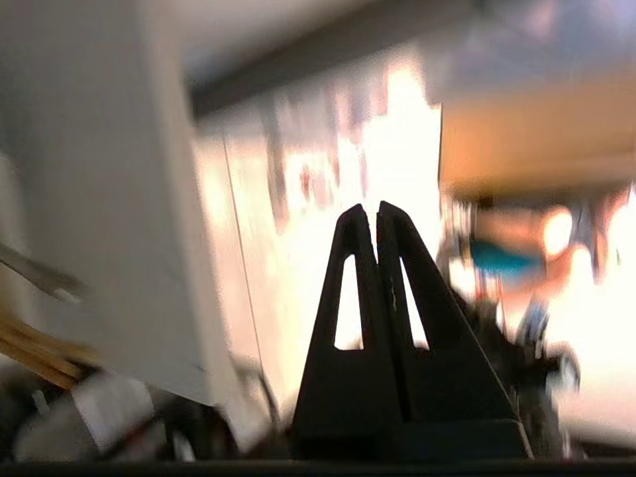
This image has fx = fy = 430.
Camera-to-spot at column 65, row 215 range?

30 cm

Camera-to-spot at column 121, row 221 range?

26 cm

What's the distance from my viewpoint to the spot at column 60, row 283?

31 cm

